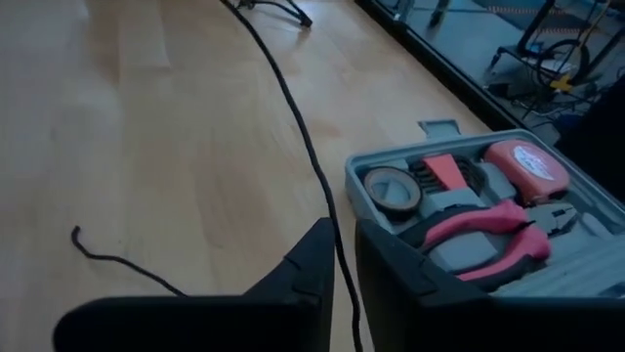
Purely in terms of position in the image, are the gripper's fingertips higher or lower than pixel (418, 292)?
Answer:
Higher.
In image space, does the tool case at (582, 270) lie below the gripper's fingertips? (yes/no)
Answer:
Yes.
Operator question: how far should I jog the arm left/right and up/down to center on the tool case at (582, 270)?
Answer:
159 mm right / 70 mm down.
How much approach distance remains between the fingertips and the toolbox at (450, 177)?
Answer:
134 mm.
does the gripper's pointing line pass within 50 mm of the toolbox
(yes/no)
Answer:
No.
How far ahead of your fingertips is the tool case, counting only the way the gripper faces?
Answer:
71 mm.
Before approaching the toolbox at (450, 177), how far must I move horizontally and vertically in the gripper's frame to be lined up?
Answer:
94 mm right / 31 mm down.
